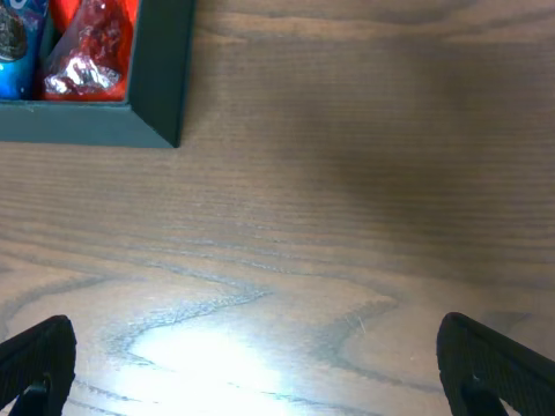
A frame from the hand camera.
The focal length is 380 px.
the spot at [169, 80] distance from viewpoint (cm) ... 24.3
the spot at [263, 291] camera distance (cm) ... 24.9
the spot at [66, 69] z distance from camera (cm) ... 23.3
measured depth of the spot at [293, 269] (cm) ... 25.0
